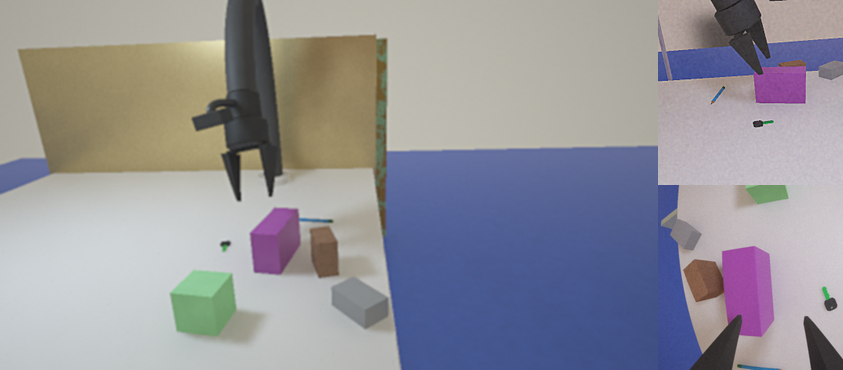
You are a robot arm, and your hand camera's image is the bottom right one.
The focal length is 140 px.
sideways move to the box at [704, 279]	10.5 cm to the left.
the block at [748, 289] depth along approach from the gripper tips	3.9 cm.
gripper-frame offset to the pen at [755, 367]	3.3 cm to the left, 16.4 cm down, 4.9 cm forward.
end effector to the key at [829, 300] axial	7.2 cm.
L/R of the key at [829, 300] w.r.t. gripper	Right.
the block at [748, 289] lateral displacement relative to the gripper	2.9 cm to the left.
